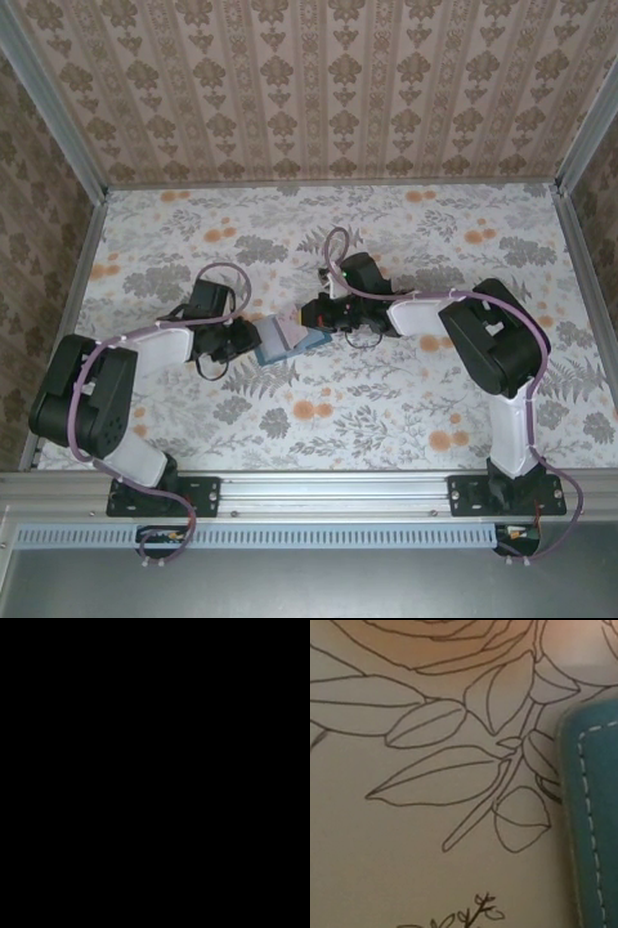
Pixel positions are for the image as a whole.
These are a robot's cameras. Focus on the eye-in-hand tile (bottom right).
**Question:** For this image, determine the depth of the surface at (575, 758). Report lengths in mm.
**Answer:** 82 mm

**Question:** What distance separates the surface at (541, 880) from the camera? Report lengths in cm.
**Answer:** 8.8 cm

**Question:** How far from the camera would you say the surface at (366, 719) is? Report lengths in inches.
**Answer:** 3.1 in

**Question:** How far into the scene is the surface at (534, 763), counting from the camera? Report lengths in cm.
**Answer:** 8.5 cm

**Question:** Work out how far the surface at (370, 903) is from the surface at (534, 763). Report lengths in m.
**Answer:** 0.030 m

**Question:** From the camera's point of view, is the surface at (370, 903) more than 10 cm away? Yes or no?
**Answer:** no

